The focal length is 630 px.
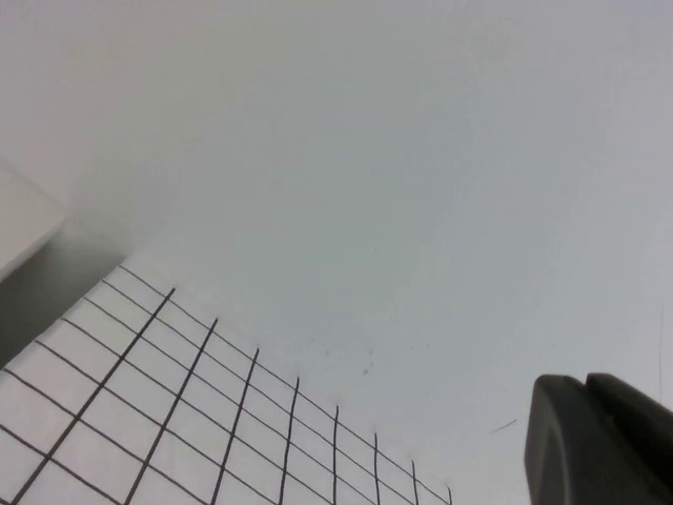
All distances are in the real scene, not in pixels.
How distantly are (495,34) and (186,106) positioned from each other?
0.272 meters

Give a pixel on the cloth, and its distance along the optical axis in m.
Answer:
(158,421), 0.455 m

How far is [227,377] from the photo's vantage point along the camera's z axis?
57.3 cm

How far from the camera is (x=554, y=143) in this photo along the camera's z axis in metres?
0.559

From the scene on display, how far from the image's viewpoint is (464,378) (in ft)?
2.160

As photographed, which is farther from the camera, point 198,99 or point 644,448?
point 198,99

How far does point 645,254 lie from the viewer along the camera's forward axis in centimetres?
59.3

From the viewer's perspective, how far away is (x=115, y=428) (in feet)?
1.372

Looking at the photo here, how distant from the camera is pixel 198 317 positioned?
63.1 cm

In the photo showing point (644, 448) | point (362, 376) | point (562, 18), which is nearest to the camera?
point (644, 448)

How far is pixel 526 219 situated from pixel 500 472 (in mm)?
289

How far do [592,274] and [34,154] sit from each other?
1.756 ft

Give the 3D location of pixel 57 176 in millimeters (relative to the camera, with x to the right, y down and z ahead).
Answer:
(-259, -80, 604)

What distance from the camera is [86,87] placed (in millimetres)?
570

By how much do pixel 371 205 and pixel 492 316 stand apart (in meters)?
0.166

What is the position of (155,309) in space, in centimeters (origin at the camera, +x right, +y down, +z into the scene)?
(-16.3, 4.5, 58.5)

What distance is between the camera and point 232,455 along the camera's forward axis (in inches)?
19.03

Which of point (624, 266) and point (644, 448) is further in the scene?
point (624, 266)
